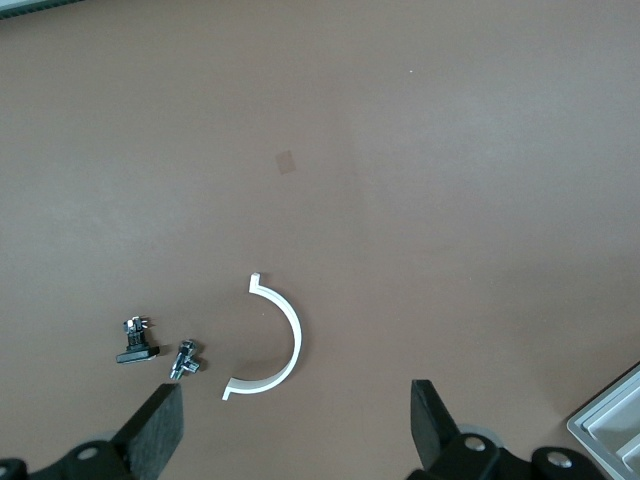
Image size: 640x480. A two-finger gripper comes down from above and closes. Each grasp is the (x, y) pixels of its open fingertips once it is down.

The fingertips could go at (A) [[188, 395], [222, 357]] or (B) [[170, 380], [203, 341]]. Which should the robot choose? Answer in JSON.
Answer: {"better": "B", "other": "misses"}

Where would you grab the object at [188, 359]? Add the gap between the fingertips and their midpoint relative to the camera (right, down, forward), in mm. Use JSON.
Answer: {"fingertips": [[172, 354], [206, 367]], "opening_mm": 56, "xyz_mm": [-205, 180, 593]}

